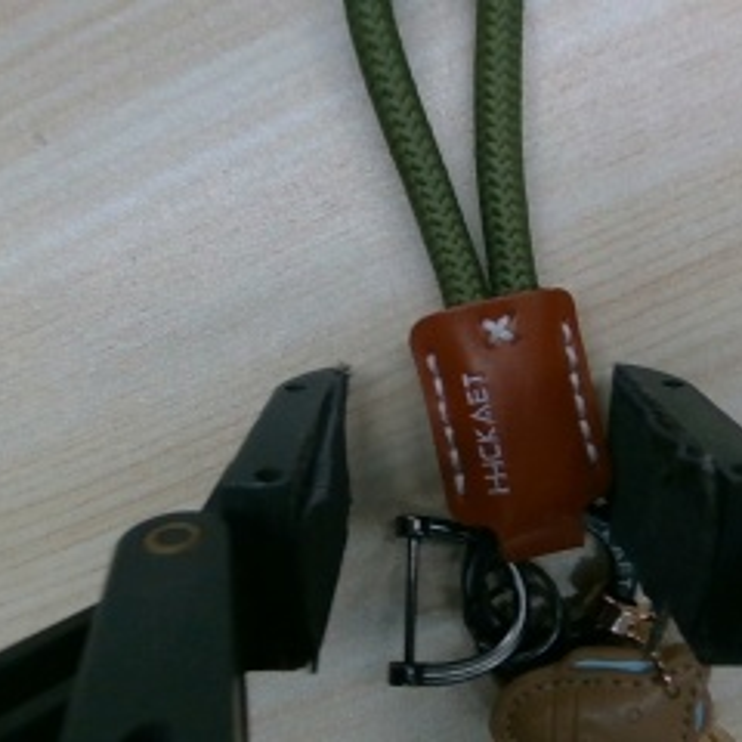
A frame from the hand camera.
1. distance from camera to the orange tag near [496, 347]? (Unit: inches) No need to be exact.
4 inches
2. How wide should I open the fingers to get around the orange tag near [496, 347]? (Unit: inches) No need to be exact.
1 inch
